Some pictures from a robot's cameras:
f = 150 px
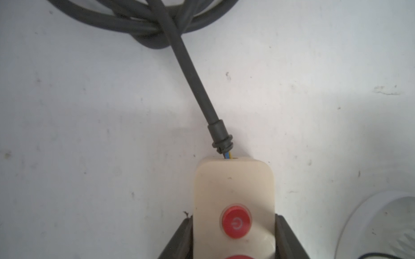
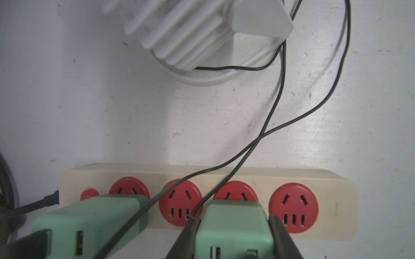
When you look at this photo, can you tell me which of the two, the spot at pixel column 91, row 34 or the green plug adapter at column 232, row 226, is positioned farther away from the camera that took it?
the spot at pixel column 91, row 34
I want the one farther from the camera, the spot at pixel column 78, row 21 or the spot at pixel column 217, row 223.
the spot at pixel column 78, row 21
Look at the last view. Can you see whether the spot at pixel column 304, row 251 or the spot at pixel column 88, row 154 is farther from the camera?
the spot at pixel column 88, row 154
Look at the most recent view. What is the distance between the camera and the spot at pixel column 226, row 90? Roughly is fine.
0.14 m
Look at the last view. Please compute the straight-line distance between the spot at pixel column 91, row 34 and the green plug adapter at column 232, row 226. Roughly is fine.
0.20 m
